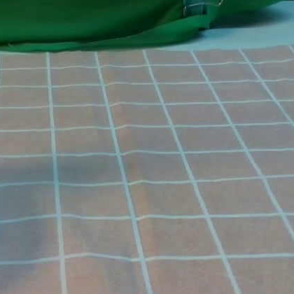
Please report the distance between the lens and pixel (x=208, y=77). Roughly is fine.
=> 23 inches
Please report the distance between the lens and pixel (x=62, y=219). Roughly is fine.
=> 15 inches
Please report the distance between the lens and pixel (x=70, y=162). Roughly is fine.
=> 18 inches
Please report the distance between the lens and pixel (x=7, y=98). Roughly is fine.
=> 21 inches
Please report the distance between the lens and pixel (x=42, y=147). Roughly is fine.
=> 18 inches
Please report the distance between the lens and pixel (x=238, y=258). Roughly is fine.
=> 15 inches
